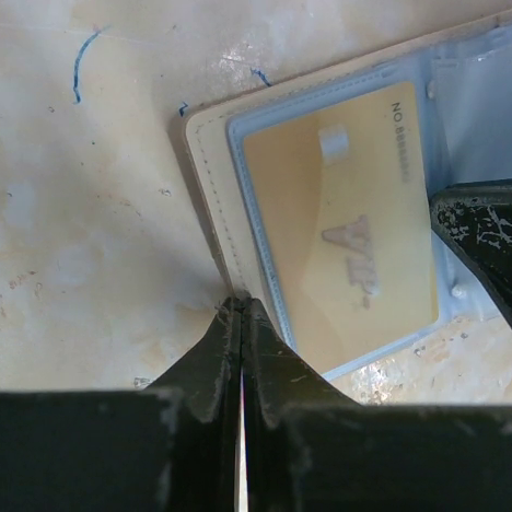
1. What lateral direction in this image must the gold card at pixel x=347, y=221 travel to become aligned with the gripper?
left
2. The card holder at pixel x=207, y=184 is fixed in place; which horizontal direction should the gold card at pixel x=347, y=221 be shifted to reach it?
left
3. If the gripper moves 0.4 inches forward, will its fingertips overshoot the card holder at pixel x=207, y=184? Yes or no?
no
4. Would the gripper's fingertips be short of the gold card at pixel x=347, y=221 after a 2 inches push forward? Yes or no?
no
